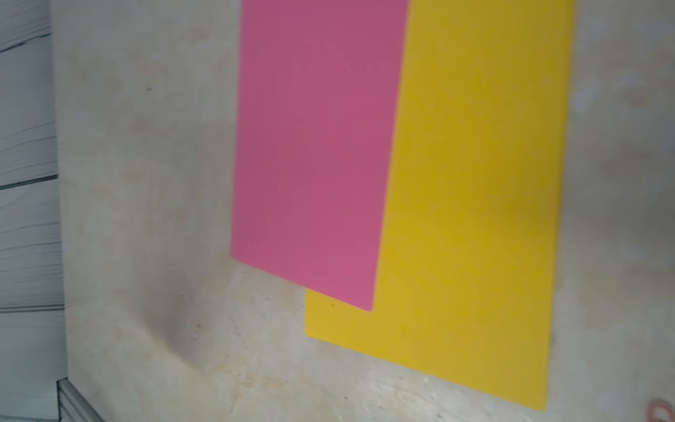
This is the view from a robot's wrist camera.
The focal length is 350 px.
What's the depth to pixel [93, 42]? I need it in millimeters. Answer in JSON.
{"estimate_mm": 481}
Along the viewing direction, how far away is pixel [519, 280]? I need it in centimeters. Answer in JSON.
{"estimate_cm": 15.0}
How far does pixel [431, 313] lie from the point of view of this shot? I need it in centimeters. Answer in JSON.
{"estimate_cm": 17.7}
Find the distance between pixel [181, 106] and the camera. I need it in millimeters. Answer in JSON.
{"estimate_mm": 341}
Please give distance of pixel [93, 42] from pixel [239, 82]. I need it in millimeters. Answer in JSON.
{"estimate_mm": 323}
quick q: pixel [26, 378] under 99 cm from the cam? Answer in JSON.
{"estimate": true}
